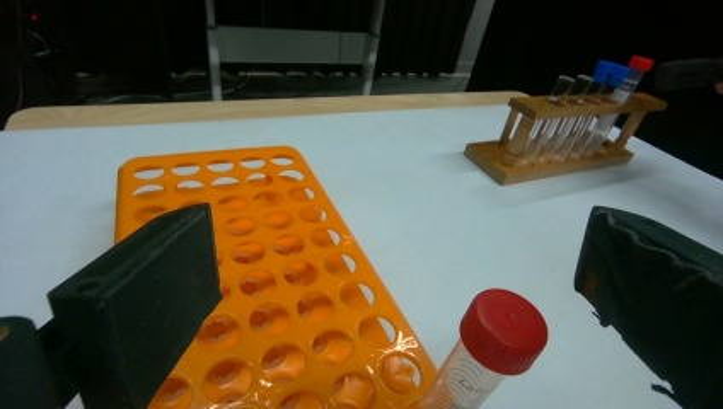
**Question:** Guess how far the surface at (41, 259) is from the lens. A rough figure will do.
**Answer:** around 23 cm

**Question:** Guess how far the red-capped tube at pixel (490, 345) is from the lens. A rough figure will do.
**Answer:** around 9 cm

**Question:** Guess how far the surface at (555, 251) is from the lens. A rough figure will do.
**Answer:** around 32 cm

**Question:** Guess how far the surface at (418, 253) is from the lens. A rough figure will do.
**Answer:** around 29 cm

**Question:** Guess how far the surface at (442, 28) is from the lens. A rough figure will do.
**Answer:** around 247 cm

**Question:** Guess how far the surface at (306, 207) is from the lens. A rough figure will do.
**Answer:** around 24 cm

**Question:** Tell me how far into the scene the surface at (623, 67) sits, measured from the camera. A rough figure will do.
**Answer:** around 40 cm

